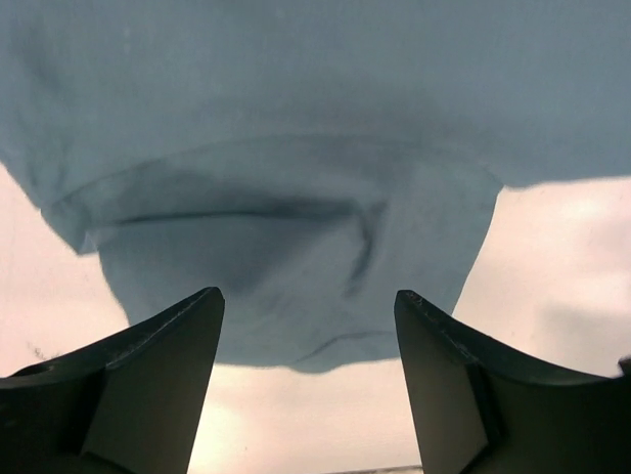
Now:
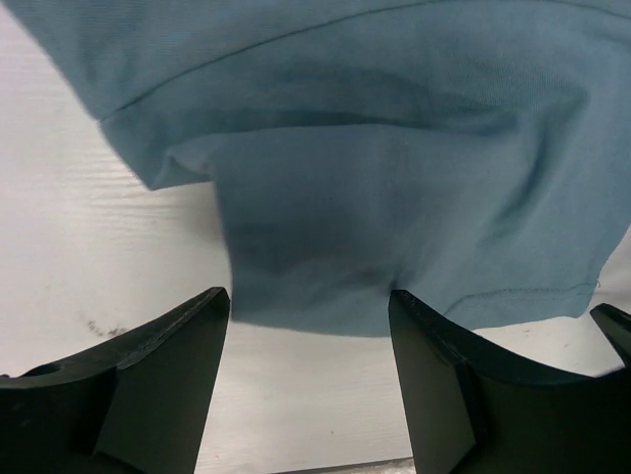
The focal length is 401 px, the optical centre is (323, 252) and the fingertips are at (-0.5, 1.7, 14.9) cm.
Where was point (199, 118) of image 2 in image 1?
[114, 207]
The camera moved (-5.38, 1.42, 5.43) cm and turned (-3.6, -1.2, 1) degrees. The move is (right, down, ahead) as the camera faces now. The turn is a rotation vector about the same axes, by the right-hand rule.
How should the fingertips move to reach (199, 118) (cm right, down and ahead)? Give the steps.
In image 1: (114, 207)
Lens distortion: small
Without the rotation = (114, 207) rotated by (3.6, 1.2, -1) degrees = (122, 185)
Shift in x = 122 - 199 = -77 px
Pixels from centre = 122 - 323 = -201 px
Depth = (focal length * move right - pixels from centre * move ahead) / shift = (401 * (-5.38) - (-201) * 5.43) / (-77) = (-2157.38 - (-1091.43)) / (-77) = -1065.95 / (-77) = 13.8 cm
Right of the camera = (x - centre x) * depth / focal length = (199 - 323) * 13.8 / 401 = -4.3 cm
Down from the camera = (y - centre y) * depth / focal length = (118 - 252) * 13.8 / 401 = -4.6 cm
Offset = (right, down, depth) - fingertips = (-4.3, -4.6, 13.8) - (-0.5, 1.7, 14.9) = (-3.8, -6.3, -1.1) cm
Is that point where the fingertips would close? no
